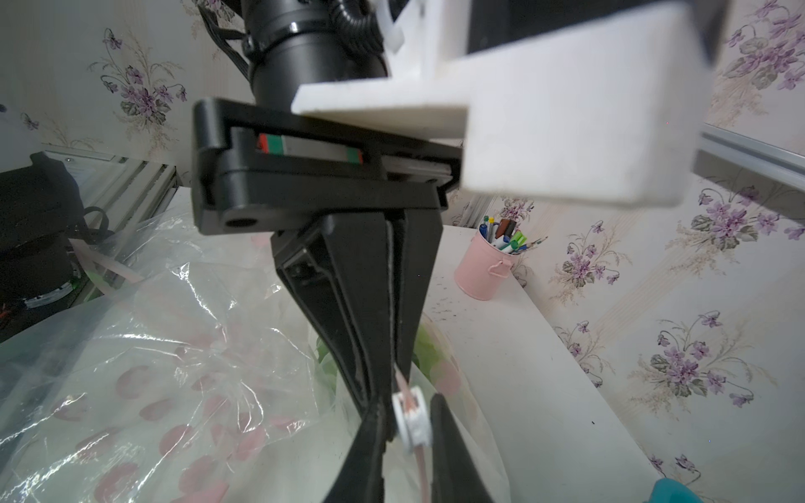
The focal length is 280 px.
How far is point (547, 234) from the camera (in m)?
0.651
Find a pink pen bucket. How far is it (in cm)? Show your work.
Pixel: (482, 271)
Edges: (464, 292), (496, 248)
Size in the image = √((496 − 464)² + (292 − 248)²) = 54 px
Physical size ≈ 11.0 cm
Depth = focal length × physical size ÷ size in the image = 280 × 11.0 ÷ 54 = 57.0 cm
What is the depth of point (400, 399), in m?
0.104
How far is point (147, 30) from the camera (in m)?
0.441
